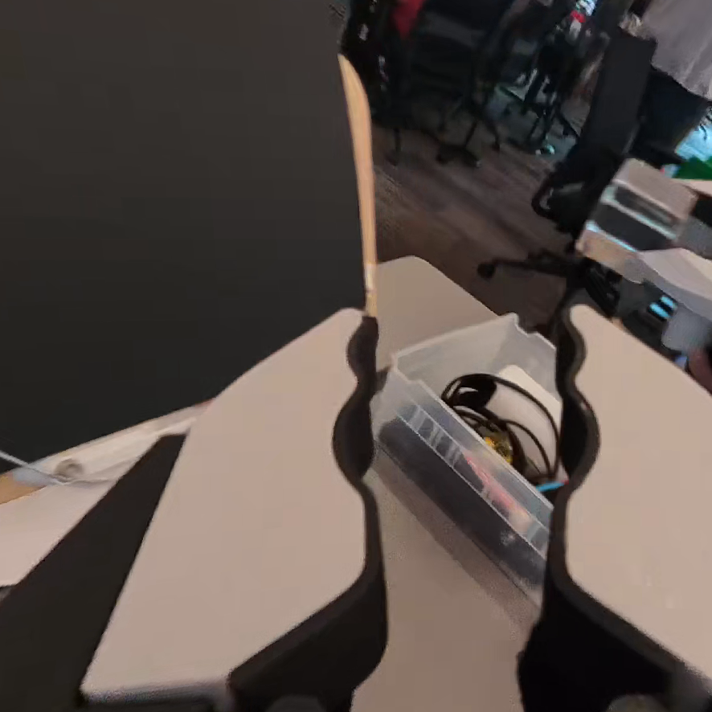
Operator: Check whether the spot at pixel (561, 448) lies at a greater depth than the grey table at (445, 669). Reply YES or NO.
Robot: NO
Operator: Could you estimate how far the spot at pixel (523, 392) is from the camera?
Robot: The spot at pixel (523, 392) sits 65 cm from the camera.
Operator: Is the spot at pixel (355, 696) nearer the camera than the spot at pixel (620, 347) is? Reply YES or NO.
Robot: NO
Operator: Please determine how far apart the grey table at (445, 669) and the spot at pixel (462, 64) are.
Robot: Measured in 3D, the distance from the grey table at (445, 669) to the spot at pixel (462, 64) is 316 cm.
